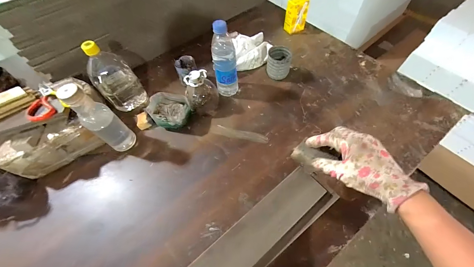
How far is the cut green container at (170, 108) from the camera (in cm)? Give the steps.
Endpoints: (144, 110), (190, 110)
Actual span ≈ 12.8 cm
Apparent span = 190 - 144 = 46 px
Focal length ≈ 200 px
Distance = focal length * actual span / apparent span = 200 * 12.8 / 46 = 55.7 cm
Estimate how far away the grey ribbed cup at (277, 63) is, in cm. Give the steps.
Endpoints: (278, 45), (278, 80)
Actual span ≈ 10.6 cm
Apparent span = 80 - 45 = 35 px
Distance = focal length * actual span / apparent span = 200 * 10.6 / 35 = 60.6 cm
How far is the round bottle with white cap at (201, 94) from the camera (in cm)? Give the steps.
Endpoints: (192, 70), (211, 114)
Actual span ≈ 13.1 cm
Apparent span = sqrt((211 - 192)^2 + (114 - 70)^2) = 48 px
Distance = focal length * actual span / apparent span = 200 * 13.1 / 48 = 54.6 cm
